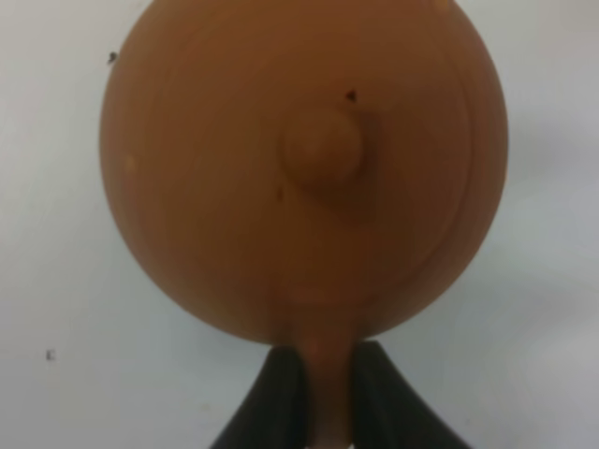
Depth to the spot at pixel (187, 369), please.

24.0 cm from the camera.

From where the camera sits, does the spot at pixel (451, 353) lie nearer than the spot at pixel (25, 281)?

no

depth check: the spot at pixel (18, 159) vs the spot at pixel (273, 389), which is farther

The spot at pixel (18, 159) sits farther back.

